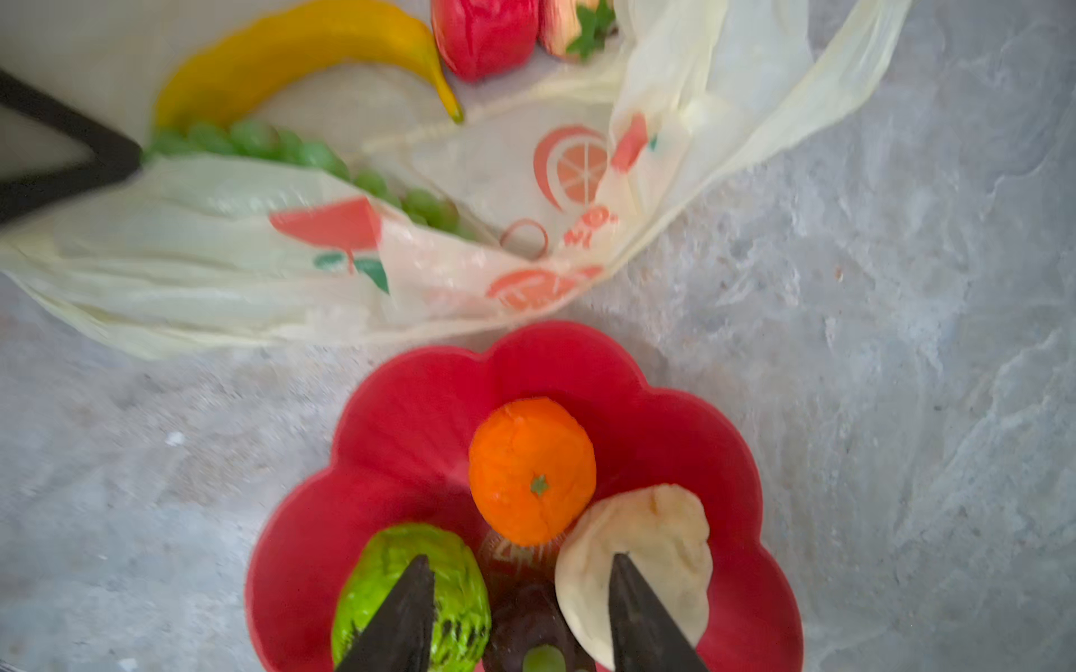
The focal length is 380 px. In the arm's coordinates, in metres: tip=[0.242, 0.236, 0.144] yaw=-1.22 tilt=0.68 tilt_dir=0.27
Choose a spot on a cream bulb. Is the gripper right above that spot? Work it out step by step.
Cream bulb: pixel (652, 535)
Spot straight below the gripper: (513, 510)
Gap right in the picture ~ 0.061 m
Gap up in the picture ~ -0.008 m
Picture right, in the arm's axes = (cos(yaw), sin(yaw)) = (cos(-1.22), sin(-1.22)) = (0.344, -0.939)
Picture up, in the arm's axes = (-sin(yaw), cos(yaw)) = (0.939, 0.344)
Move = gap right * picture right + gap up * picture up = 0.061 * (0.344, -0.939) + (-0.008) * (0.939, 0.344) = (0.013, -0.060) m
Goal = tip + move = (0.242, 0.236) + (0.013, -0.060) = (0.255, 0.176) m
Distance to move = sqrt(0.013**2 + (-0.060)**2) = 0.061 m
Lined up (within 0.02 m)? 0.061 >= 0.02, so no
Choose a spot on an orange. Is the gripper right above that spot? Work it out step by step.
Orange: pixel (533, 471)
Spot straight below the gripper: (513, 510)
Gap right in the picture ~ 0.009 m
Gap up in the picture ~ 0.017 m
Picture right, in the arm's axes = (cos(yaw), sin(yaw)) = (cos(-1.22), sin(-1.22)) = (0.344, -0.939)
Picture up, in the arm's axes = (-sin(yaw), cos(yaw)) = (0.939, 0.344)
Move = gap right * picture right + gap up * picture up = 0.009 * (0.344, -0.939) + 0.017 * (0.939, 0.344) = (0.019, -0.003) m
Goal = tip + move = (0.242, 0.236) + (0.019, -0.003) = (0.261, 0.233) m
Distance to move = sqrt(0.019**2 + (-0.003)**2) = 0.019 m
Lined up (within 0.02 m)? 0.019 < 0.02, so yes
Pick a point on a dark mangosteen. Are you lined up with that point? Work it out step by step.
Dark mangosteen: pixel (524, 616)
Spot straight below the gripper: (513, 510)
Gap right in the picture ~ 0.006 m
Gap up in the picture ~ -0.047 m
Picture right, in the arm's axes = (cos(yaw), sin(yaw)) = (cos(-1.22), sin(-1.22)) = (0.344, -0.939)
Picture up, in the arm's axes = (-sin(yaw), cos(yaw)) = (0.939, 0.344)
Move = gap right * picture right + gap up * picture up = 0.006 * (0.344, -0.939) + (-0.047) * (0.939, 0.344) = (-0.042, -0.022) m
Goal = tip + move = (0.242, 0.236) + (-0.042, -0.022) = (0.200, 0.214) m
Distance to move = sqrt((-0.042)**2 + (-0.022)**2) = 0.047 m
Lined up (within 0.02 m)? 0.047 >= 0.02, so no
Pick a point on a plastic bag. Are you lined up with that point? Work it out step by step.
Plastic bag: pixel (203, 262)
Spot straight below the gripper: (513, 510)
Gap right in the picture ~ -0.145 m
Gap up in the picture ~ 0.104 m
Picture right, in the arm's axes = (cos(yaw), sin(yaw)) = (cos(-1.22), sin(-1.22)) = (0.344, -0.939)
Picture up, in the arm's axes = (-sin(yaw), cos(yaw)) = (0.939, 0.344)
Move = gap right * picture right + gap up * picture up = -0.145 * (0.344, -0.939) + 0.104 * (0.939, 0.344) = (0.048, 0.172) m
Goal = tip + move = (0.242, 0.236) + (0.048, 0.172) = (0.290, 0.408) m
Distance to move = sqrt(0.048**2 + 0.172**2) = 0.179 m
Lined up (within 0.02 m)? 0.179 >= 0.02, so no
